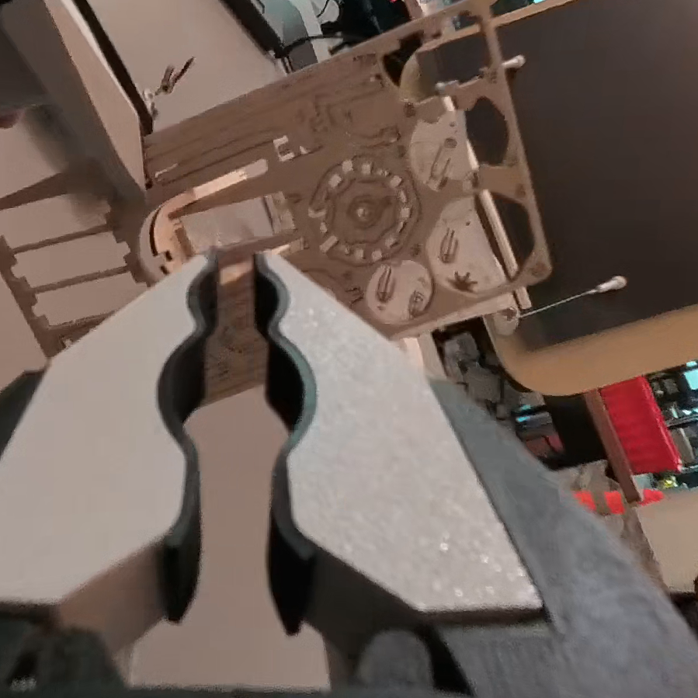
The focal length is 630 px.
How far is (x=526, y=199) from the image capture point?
0.675 ft

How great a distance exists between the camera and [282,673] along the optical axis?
0.359 metres

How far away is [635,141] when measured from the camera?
571mm

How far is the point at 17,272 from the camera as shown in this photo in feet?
0.850

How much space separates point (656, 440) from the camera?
1.825 meters

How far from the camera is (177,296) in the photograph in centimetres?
10.8

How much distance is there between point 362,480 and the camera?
80mm

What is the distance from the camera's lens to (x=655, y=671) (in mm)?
67

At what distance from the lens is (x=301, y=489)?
0.078 meters
